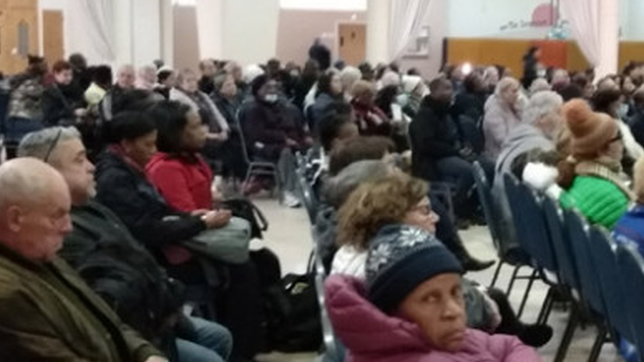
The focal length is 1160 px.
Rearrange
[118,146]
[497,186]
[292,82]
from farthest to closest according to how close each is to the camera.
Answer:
[292,82] > [497,186] > [118,146]

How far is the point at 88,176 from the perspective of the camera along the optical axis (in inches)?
152

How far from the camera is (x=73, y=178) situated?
3.78 metres

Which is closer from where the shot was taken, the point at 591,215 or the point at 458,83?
the point at 591,215

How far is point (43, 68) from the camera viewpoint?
12.0m

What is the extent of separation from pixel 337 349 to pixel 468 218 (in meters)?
6.61

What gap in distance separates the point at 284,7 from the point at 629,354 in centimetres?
1832

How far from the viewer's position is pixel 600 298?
4.24 m

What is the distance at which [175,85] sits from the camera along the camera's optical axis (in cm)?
1144

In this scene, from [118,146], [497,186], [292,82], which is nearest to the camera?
[118,146]

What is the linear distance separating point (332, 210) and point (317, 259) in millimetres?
230

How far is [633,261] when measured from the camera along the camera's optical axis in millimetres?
3468

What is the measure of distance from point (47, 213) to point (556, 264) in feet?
8.68

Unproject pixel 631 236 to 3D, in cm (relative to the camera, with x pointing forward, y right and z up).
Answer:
(412, 112, -20)

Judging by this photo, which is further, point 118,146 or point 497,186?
point 497,186

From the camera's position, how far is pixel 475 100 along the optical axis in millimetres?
11220

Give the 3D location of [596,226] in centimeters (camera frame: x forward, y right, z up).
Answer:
(402, 97, -16)

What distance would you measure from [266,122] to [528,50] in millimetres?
12805

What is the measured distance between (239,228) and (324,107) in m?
4.66

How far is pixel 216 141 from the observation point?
33.1 ft

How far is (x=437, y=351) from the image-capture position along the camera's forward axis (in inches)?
86.1

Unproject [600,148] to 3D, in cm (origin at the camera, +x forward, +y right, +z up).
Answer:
(519, 126, 15)
